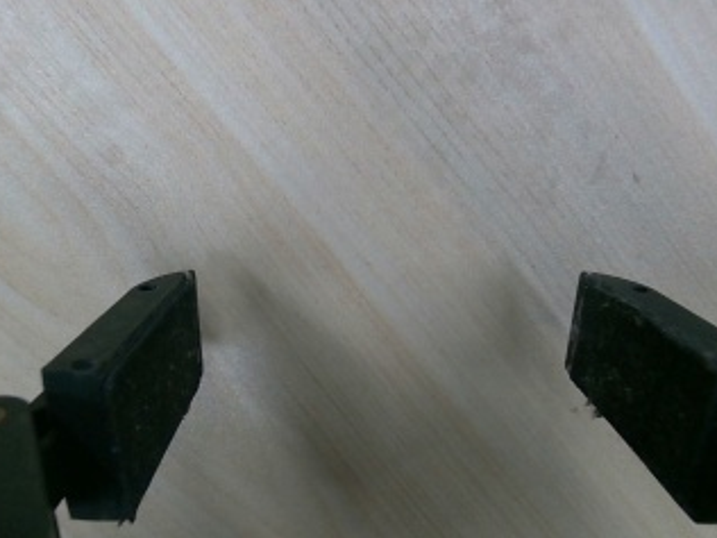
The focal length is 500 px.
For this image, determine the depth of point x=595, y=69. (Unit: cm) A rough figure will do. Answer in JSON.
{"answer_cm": 11}
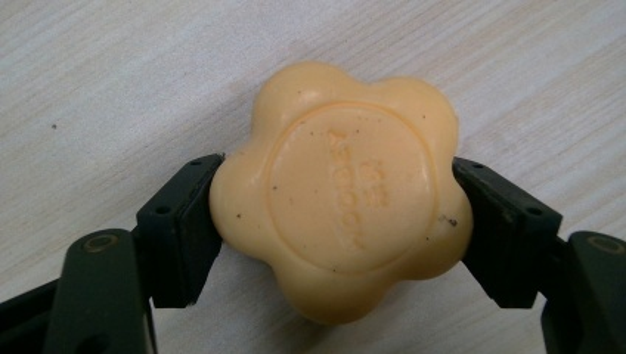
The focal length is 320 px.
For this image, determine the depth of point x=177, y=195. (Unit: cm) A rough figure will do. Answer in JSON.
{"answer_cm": 7}
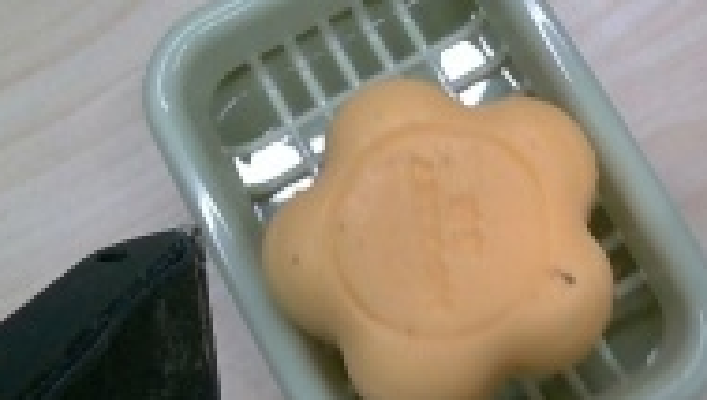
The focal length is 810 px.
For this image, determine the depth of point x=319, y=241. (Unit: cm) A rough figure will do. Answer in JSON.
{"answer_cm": 15}
